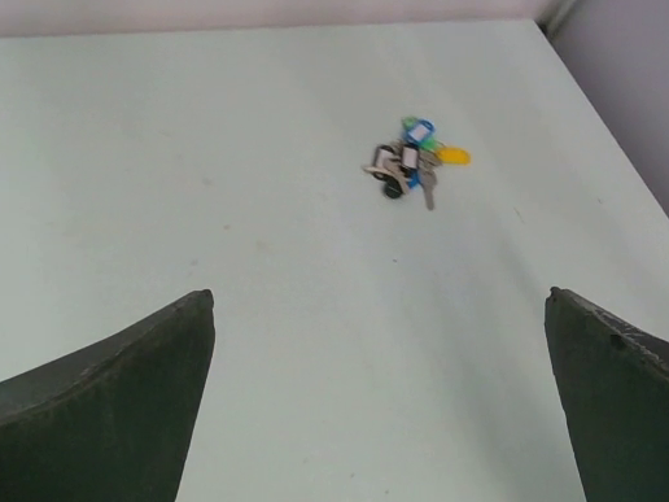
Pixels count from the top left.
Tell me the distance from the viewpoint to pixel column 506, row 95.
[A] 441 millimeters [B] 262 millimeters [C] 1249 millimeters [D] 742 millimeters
D
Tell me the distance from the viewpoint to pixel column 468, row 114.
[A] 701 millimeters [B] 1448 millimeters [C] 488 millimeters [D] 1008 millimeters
A
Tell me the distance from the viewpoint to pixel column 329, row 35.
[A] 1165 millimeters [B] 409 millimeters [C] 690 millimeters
C
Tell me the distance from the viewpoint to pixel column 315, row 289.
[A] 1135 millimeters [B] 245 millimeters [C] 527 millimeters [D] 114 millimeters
C
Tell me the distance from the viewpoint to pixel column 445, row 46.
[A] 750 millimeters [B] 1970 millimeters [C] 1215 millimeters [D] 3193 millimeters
A
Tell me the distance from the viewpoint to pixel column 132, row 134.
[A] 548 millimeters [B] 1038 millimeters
A
